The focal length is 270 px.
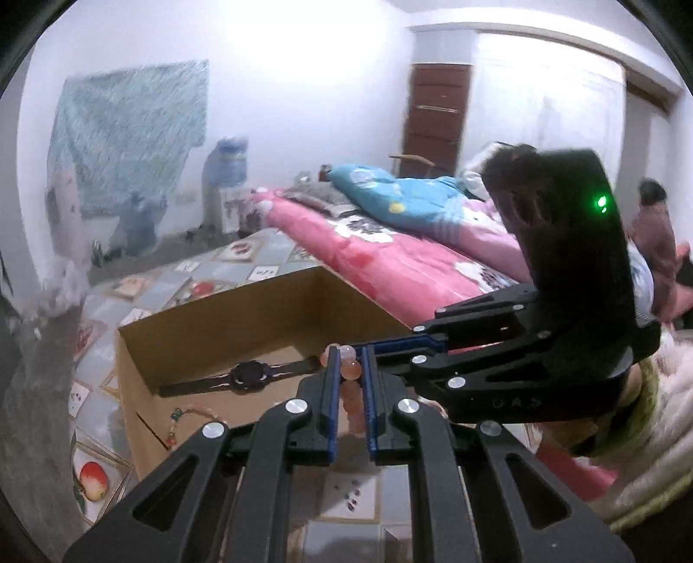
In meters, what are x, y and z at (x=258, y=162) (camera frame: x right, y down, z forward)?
(-0.751, -1.112, 2.024)

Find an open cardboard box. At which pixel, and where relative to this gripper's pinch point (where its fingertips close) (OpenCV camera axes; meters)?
(225, 312), offset (-0.152, -0.009, 0.186)

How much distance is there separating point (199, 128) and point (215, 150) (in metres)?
0.24

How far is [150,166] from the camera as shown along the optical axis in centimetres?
144.3

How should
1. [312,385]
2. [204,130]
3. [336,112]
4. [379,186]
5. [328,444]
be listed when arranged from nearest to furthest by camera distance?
1. [328,444]
2. [312,385]
3. [379,186]
4. [204,130]
5. [336,112]

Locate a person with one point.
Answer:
[654, 243]

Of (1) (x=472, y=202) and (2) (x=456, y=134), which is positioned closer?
(1) (x=472, y=202)

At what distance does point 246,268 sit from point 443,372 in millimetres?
564

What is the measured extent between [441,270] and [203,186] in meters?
2.00

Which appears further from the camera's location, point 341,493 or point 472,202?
point 472,202

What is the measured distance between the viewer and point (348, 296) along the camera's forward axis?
364 mm

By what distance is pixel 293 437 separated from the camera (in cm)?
7.1

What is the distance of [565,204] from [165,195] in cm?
226.9

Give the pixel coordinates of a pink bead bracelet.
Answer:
(352, 381)

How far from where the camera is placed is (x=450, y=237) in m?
0.74

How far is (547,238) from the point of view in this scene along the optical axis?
93mm

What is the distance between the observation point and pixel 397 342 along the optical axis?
0.431ft

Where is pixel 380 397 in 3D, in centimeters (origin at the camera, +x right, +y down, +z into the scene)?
(1.2, 3.6, 8.7)

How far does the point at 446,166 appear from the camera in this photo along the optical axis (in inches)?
102.56

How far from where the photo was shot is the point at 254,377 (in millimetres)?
330
